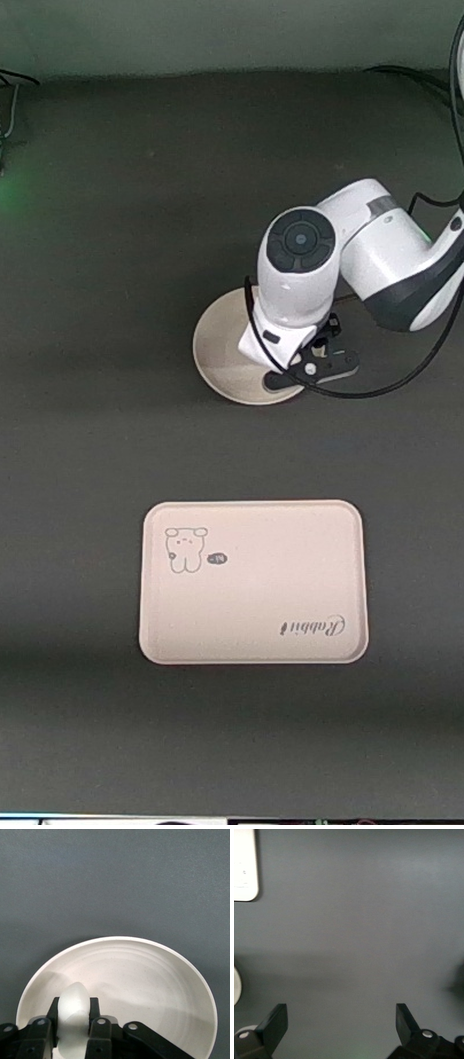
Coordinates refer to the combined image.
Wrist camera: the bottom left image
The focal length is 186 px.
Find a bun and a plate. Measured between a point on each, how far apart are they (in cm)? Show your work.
Bun: pixel (73, 1014), depth ≈ 12.5 cm
Plate: pixel (148, 977), depth ≈ 19.6 cm
Gap across the image ≈ 7.5 cm
Depth gap = 19.6 - 12.5 = 7.1 cm
Distance = sqrt(gap across the image^2 + depth gap^2) = sqrt(7.5^2 + 7.1^2) = 10.3 cm
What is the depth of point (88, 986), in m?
0.20
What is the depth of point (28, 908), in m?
0.18
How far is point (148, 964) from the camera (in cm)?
19.2
